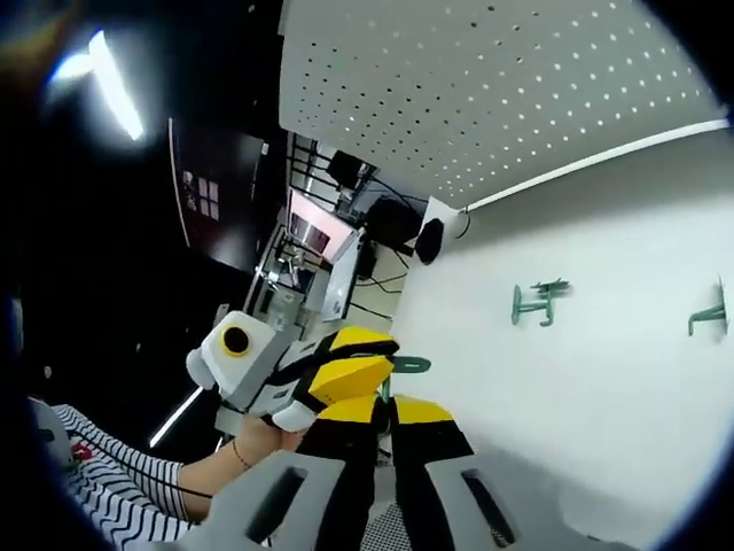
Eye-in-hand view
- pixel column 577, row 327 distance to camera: 169 millimeters
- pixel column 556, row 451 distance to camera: 130 millimeters
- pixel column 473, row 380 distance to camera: 271 millimeters
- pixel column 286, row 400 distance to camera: 134 millimeters
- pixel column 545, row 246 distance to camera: 237 millimeters
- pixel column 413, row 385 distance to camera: 383 millimeters
